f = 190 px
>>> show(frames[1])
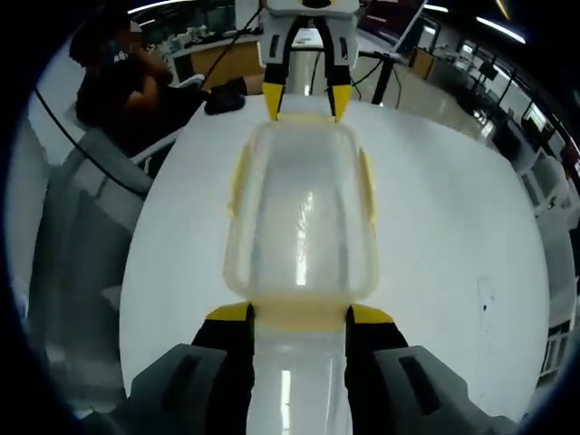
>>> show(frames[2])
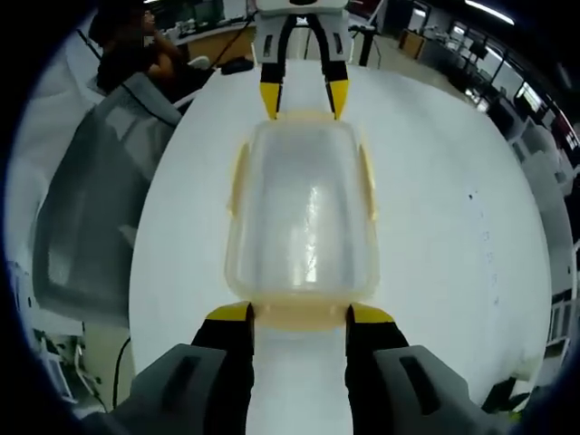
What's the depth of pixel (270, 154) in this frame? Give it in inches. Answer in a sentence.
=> It's roughly 8.3 in from the lens.
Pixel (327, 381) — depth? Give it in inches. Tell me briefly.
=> Depth: 6.2 in.
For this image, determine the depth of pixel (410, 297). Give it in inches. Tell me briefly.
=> 7.6 in or so.
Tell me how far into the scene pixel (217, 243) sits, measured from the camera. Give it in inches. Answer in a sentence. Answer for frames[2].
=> I'd say 8.6 in.
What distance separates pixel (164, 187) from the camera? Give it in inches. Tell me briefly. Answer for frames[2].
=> About 9.9 in.
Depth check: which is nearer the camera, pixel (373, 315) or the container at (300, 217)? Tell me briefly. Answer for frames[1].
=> Should be pixel (373, 315).
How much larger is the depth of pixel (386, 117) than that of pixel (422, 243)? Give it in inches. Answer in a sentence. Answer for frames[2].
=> Depth difference is 4.1 in.
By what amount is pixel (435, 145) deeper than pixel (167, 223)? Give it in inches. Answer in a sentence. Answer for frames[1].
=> The gap is 4.5 in.
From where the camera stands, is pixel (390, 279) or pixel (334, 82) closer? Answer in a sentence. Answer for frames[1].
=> I'd say pixel (334, 82).
